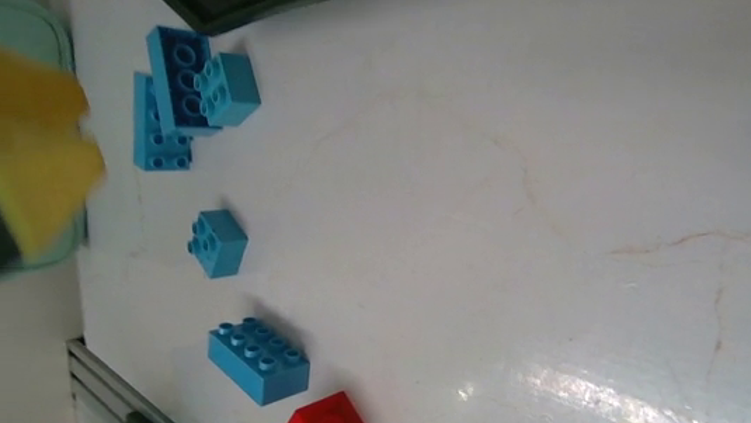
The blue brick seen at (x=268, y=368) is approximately 3.5 centimeters in width.
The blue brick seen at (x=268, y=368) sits 30.9 centimeters from the camera.
